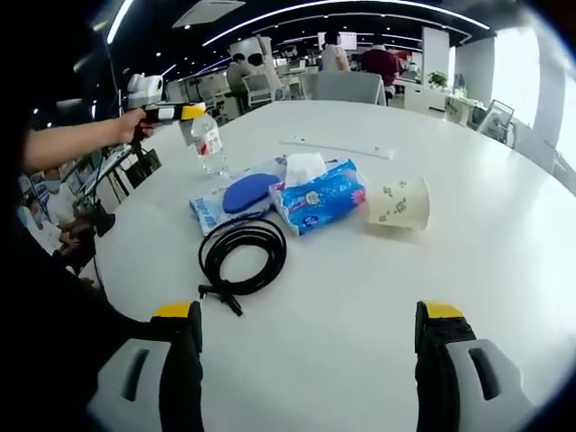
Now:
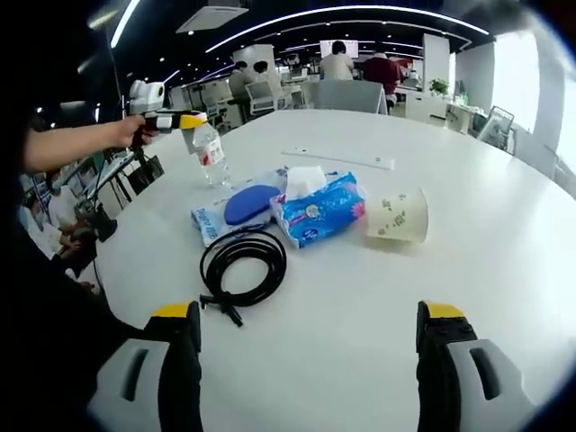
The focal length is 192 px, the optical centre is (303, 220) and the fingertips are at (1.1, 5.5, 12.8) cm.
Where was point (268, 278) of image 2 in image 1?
[268, 266]
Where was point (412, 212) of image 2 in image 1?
[413, 199]
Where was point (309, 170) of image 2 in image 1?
[308, 157]
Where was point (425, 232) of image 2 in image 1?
[426, 219]
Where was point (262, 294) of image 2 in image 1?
[261, 282]
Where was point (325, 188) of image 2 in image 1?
[324, 175]
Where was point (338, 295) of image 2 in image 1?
[339, 282]
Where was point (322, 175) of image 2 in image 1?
[322, 163]
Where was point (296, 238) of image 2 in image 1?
[296, 225]
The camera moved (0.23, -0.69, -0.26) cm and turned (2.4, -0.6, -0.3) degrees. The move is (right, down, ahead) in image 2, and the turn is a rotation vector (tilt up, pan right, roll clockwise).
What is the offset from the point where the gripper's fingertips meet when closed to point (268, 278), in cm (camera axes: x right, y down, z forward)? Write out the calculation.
Same point in image 1: (268, 266)
Lens distortion: small
Without the rotation = (268, 266) rotated by (-2.4, 0.6, 0.3) degrees = (269, 274)
Parallax in y = 274 − 278 = -4 px, too small to triangulate
Depth ≈ 22.6 cm
Right of the camera ≈ -4.3 cm
Down from the camera ≈ 7.2 cm
From the fingertips = (right, down, depth) − fingertips = (-4.3, 7.2, 22.6) − (1.1, 5.5, 12.8) = (-5.4, 1.7, 9.8) cm
If I closed now, would that point be between the fingertips? no
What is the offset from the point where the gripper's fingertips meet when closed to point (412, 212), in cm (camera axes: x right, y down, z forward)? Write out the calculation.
Same point in image 1: (413, 199)
Lens distortion: too large to triangulate
Depth ≈ 21.2 cm
Right of the camera ≈ 13.6 cm
Down from the camera ≈ -0.9 cm
From the fingertips = (right, down, depth) − fingertips = (13.6, -0.9, 21.2) − (1.1, 5.5, 12.8) = (12.5, -6.4, 8.4) cm
If I closed now, would that point be between the fingertips? no
